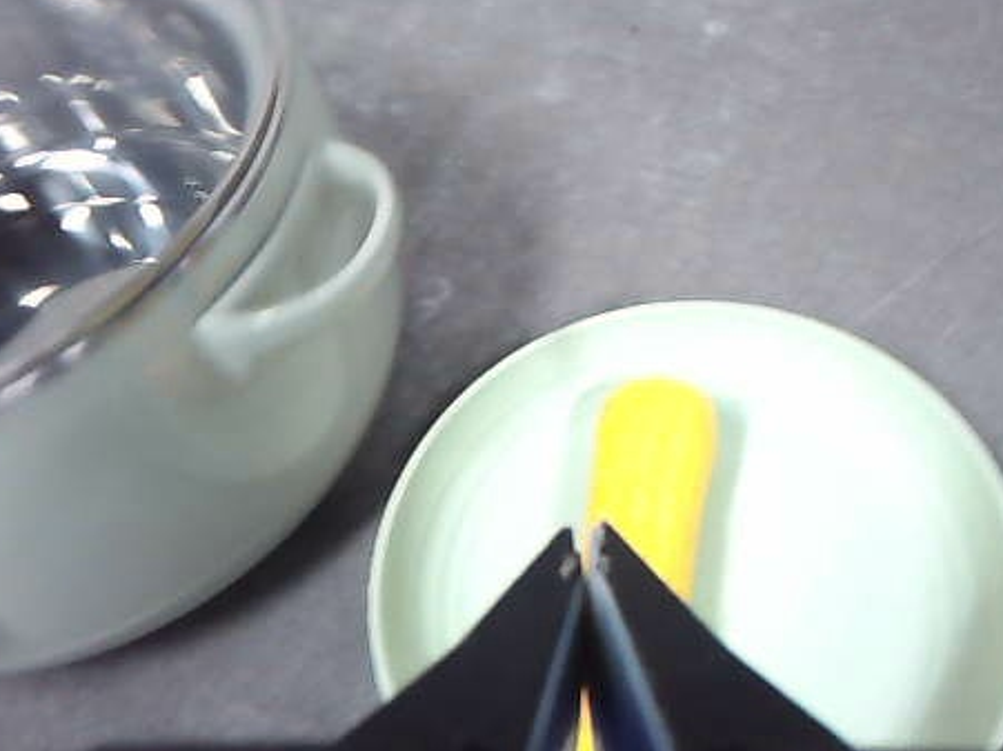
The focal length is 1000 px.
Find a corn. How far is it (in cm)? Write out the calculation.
Pixel: (648, 474)
Edge pixels: (592, 474), (706, 493)
Span in pixels = √((706 - 592)² + (493 - 474)²) = 116 px
Actual span ≈ 3.7 cm
Distance from the camera = focal length · actual span / span in pixels = 1000 · 3.7 / 116 = 31.9 cm
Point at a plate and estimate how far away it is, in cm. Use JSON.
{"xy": [859, 543], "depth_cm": 32.7}
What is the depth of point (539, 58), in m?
0.499
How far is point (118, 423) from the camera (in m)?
0.254
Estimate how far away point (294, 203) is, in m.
0.284
